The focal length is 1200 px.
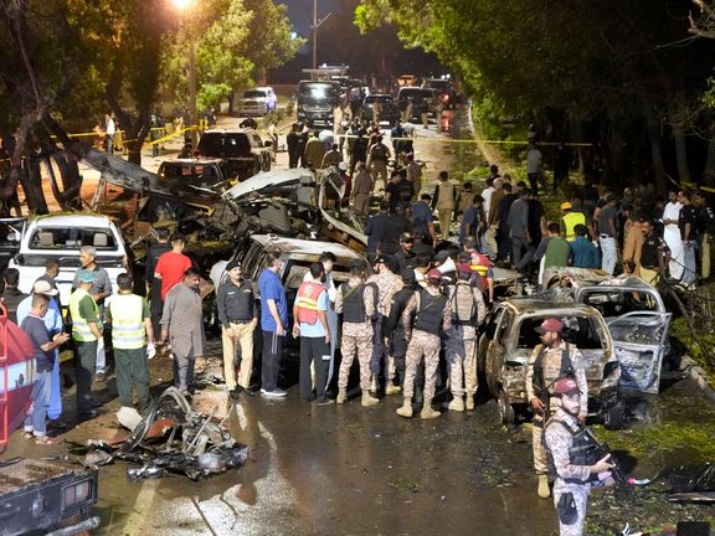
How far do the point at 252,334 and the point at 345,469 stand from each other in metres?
3.27

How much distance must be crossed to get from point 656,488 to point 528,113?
2785 centimetres

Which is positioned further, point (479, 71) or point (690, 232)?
point (479, 71)

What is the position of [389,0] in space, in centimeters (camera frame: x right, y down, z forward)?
(134, -1136, 5084)

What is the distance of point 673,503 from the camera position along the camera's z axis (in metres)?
11.4

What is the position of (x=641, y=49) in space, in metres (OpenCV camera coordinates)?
(5.71, -4.42, 24.26)

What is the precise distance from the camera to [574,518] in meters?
9.18

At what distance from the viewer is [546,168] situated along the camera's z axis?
37.7m

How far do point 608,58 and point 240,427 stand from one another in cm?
1474

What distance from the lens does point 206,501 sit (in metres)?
11.4

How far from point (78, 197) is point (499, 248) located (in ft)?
31.2

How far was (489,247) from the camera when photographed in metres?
23.5

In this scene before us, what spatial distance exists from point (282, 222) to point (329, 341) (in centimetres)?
700

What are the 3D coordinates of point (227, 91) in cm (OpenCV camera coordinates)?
(-667, -910, 6134)

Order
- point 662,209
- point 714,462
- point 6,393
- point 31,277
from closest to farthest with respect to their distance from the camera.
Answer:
point 6,393
point 714,462
point 31,277
point 662,209

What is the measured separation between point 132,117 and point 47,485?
35.9 m

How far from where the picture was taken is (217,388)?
15.6 m

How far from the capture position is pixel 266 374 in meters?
15.3

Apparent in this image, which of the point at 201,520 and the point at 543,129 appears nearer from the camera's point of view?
the point at 201,520

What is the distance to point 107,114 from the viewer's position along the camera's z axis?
144 ft

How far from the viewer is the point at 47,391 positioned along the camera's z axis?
43.7 ft

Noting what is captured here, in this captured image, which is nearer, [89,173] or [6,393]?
[6,393]

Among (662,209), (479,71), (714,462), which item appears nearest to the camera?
(714,462)
